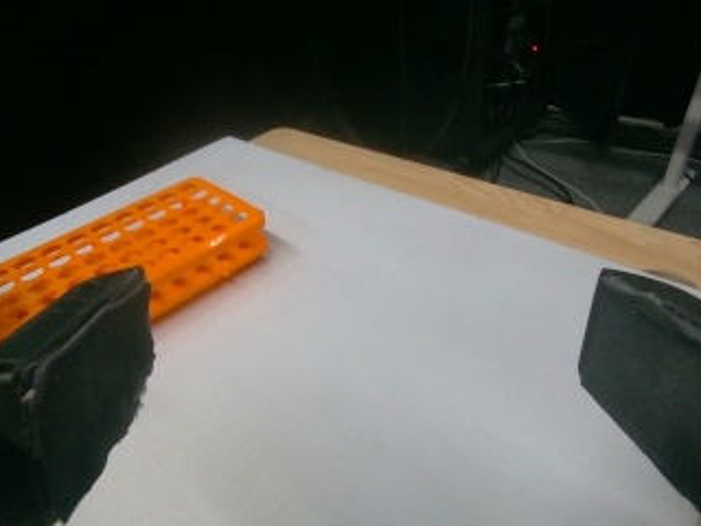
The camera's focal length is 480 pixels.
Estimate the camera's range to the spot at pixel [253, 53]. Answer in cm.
About 145.3 cm
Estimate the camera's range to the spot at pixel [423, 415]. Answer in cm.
About 29.3 cm
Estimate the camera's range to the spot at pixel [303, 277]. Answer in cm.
About 40.8 cm
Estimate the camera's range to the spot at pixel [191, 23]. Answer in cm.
About 122.4 cm
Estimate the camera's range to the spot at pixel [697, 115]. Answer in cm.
About 141.1 cm
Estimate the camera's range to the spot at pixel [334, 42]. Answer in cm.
About 154.7 cm
